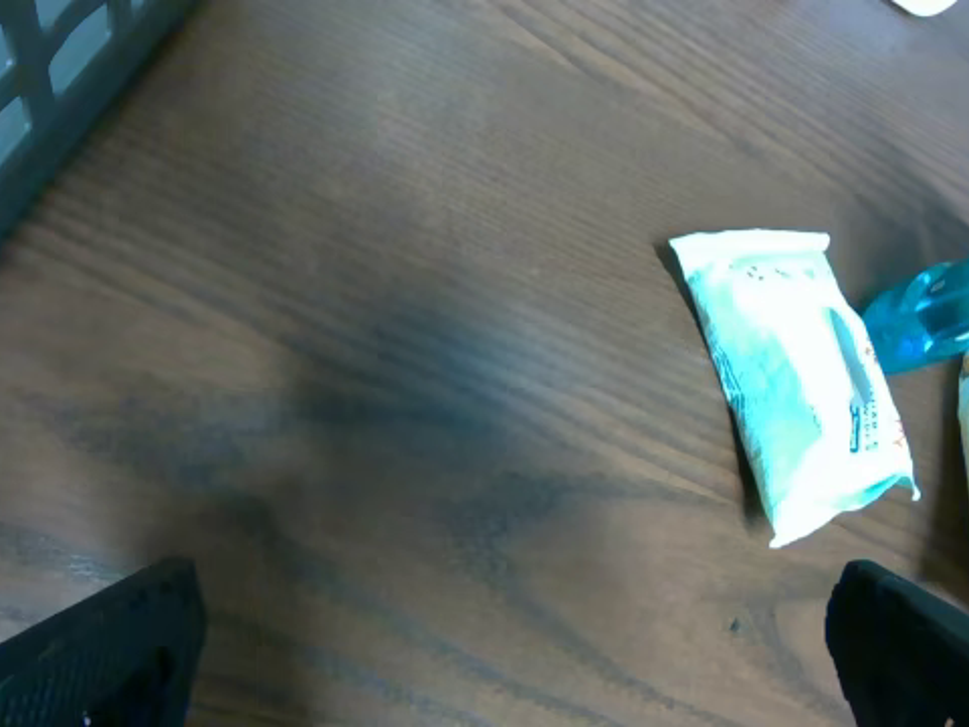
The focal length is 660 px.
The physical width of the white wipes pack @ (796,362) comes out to 56 millimetres.
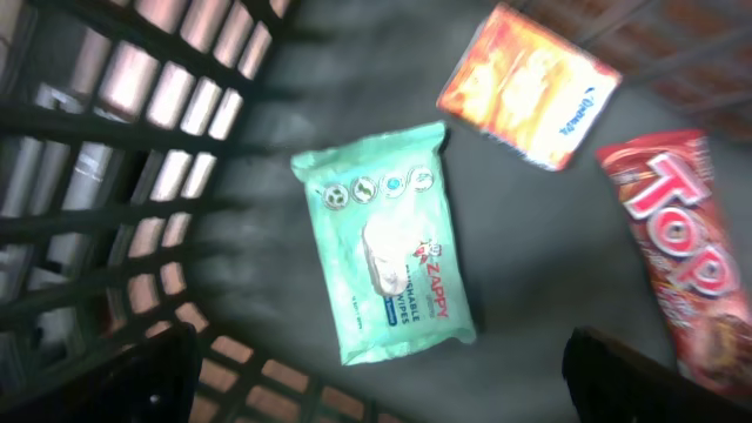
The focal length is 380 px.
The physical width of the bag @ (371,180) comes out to 73 millimetres.
